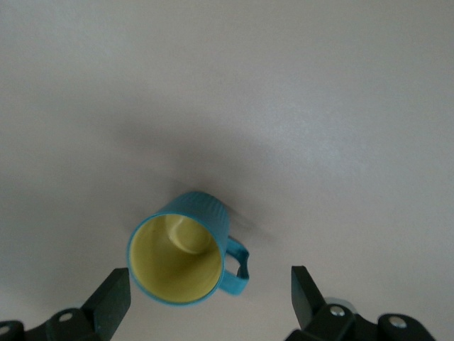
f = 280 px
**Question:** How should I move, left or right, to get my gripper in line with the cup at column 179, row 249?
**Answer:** left

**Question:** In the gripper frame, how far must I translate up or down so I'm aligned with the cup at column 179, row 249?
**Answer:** down: 4.5 cm

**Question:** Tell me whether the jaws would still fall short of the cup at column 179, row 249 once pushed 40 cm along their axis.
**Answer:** no

